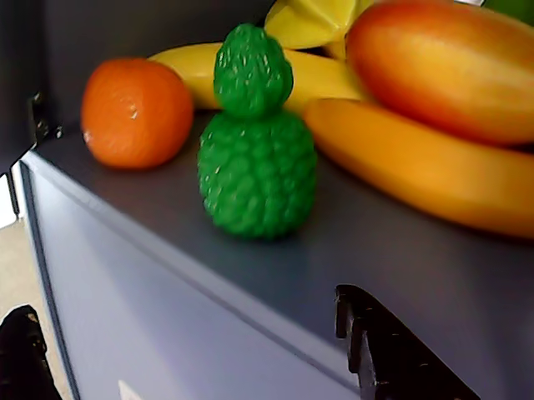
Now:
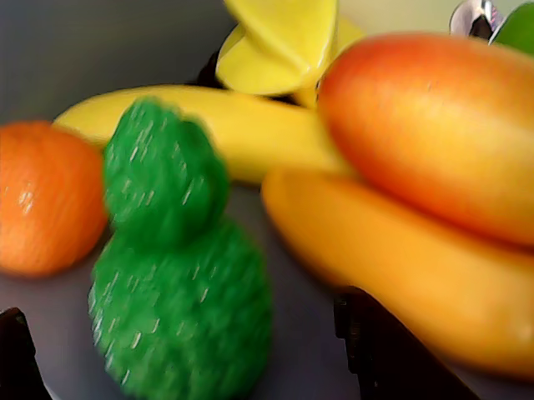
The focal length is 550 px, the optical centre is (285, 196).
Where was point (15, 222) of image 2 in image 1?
[127, 124]
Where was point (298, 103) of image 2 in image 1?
[329, 55]
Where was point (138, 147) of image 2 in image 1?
[240, 52]
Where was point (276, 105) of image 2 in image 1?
[312, 55]
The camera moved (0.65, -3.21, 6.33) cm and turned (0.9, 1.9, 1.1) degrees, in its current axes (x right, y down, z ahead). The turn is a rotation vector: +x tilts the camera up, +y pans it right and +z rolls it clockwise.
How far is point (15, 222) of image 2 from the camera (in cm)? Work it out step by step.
Match in image 1: (127, 124)
Lens distortion: too large to triangulate
Depth ≈ 15.3 cm
